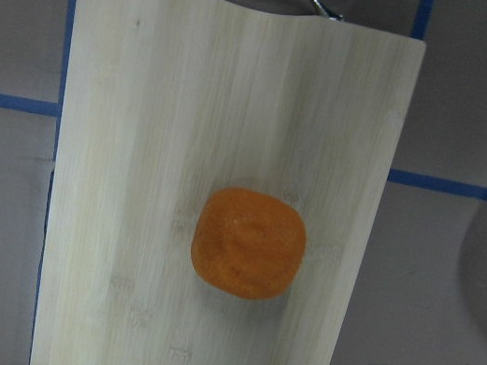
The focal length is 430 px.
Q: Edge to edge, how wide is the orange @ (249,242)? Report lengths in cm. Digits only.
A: 7
